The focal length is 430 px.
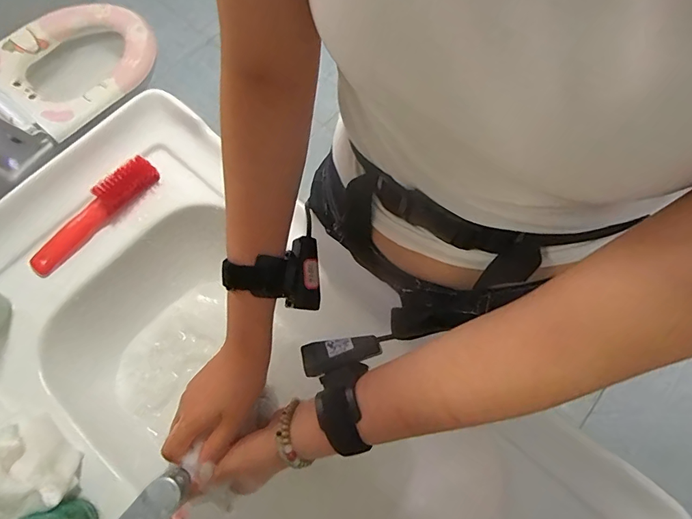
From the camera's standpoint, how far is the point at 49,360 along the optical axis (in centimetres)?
47.9

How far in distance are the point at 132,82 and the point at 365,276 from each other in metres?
0.896

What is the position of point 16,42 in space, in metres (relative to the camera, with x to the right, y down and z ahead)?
(-0.847, -0.559, 1.027)

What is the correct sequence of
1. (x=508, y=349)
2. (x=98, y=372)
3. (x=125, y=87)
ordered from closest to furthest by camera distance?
(x=508, y=349) < (x=98, y=372) < (x=125, y=87)

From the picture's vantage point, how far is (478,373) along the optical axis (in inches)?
11.67

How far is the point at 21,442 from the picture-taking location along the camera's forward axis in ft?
1.284

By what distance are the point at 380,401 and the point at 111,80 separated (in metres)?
1.086

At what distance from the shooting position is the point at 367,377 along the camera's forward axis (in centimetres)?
35.8

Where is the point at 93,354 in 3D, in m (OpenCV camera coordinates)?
(-0.332, 0.125, 0.533)

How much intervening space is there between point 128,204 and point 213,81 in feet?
3.974

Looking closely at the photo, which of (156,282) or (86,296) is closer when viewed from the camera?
(86,296)

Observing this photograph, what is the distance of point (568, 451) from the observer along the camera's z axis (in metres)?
0.499

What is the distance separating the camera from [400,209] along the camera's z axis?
0.348 m

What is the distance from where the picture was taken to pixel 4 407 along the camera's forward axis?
0.431 meters

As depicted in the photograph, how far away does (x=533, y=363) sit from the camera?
0.277 metres

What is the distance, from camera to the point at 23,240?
49.9 centimetres

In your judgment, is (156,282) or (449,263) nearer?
(449,263)

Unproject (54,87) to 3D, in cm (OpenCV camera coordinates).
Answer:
(-74.8, -44.3, 103.2)

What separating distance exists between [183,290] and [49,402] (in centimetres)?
21.1

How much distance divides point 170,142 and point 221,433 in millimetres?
394

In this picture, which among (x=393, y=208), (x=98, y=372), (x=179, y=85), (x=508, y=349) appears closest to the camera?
(x=508, y=349)

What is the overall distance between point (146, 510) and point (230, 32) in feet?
1.154

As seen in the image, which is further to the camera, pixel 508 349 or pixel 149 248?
pixel 149 248
